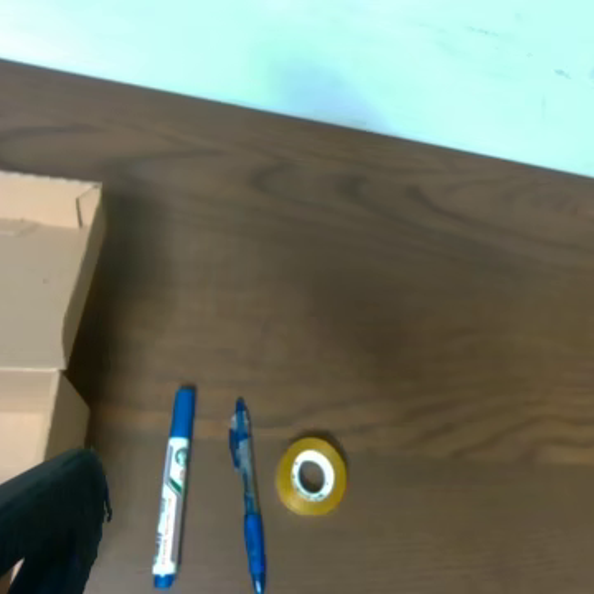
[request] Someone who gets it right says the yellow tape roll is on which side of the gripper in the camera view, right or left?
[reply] left
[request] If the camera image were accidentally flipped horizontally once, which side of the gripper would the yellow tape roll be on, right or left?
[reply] right
